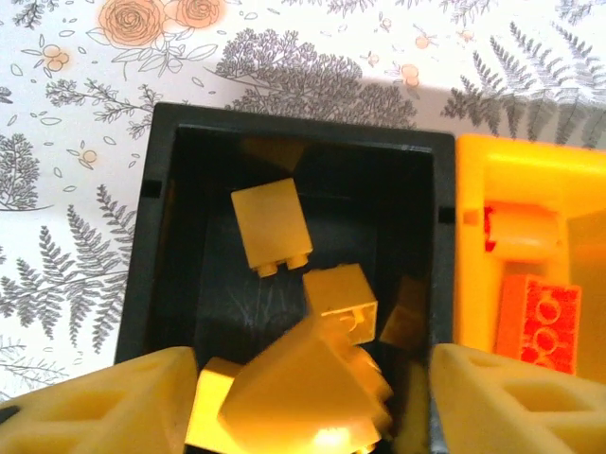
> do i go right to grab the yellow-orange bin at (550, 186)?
Yes.
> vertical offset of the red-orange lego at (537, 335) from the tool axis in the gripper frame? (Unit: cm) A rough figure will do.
You'd move 6 centimetres down.
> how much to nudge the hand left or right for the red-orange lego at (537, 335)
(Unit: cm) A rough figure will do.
12 centimetres right or so.
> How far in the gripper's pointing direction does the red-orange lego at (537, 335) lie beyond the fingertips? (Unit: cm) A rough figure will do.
About 8 centimetres, forward only.
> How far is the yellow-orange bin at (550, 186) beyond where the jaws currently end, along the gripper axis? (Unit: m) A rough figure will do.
Still 0.09 metres.
